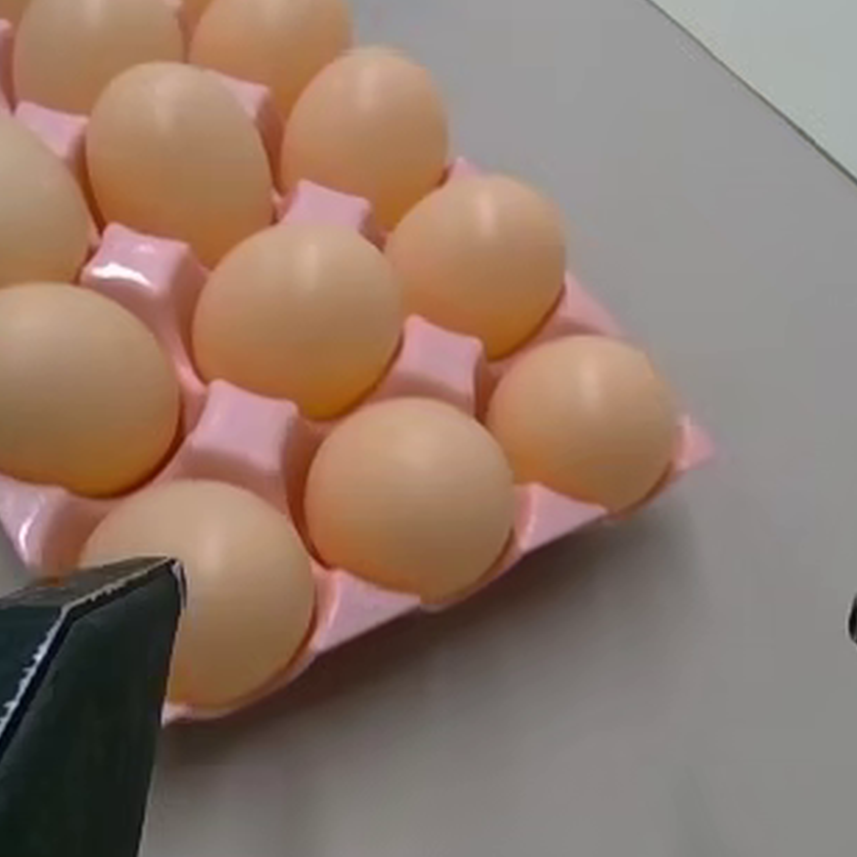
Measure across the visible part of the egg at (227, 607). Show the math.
Real size ≈ 4.0 cm
Endpoints: (150, 488), (272, 677)
Apparent size = √((272 - 150)² + (677 - 488)²) = 225 px
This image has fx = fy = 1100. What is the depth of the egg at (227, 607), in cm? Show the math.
Distance from the camera = focal length × real size / apparent size = 1100 × 4.0 / 225 = 19.6 cm
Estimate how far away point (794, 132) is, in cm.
38.3
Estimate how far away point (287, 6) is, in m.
0.28
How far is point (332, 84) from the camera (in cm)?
26.2
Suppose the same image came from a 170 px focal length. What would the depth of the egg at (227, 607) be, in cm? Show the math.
Distance from the camera = focal length × real size / apparent size = 170 × 4.0 / 225 = 3.0 cm
